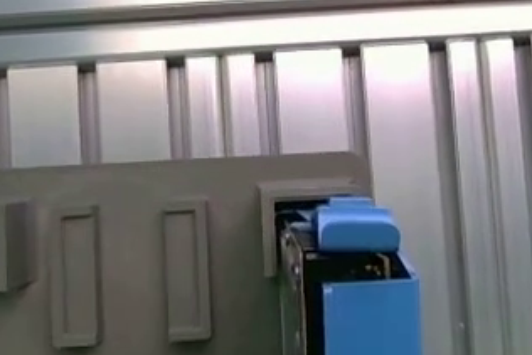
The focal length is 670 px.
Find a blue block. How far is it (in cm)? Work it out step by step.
Pixel: (372, 332)
Edge pixels: (325, 337), (421, 334)
Span in the image = √((421 − 325)² + (337 − 334)²) = 96 px
Real span ≈ 2.0 cm
Depth = focal length × real span / span in the image = 670 × 2.0 / 96 = 14.0 cm
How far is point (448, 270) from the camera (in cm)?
30.1
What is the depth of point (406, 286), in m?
0.141
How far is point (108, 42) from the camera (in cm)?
29.8
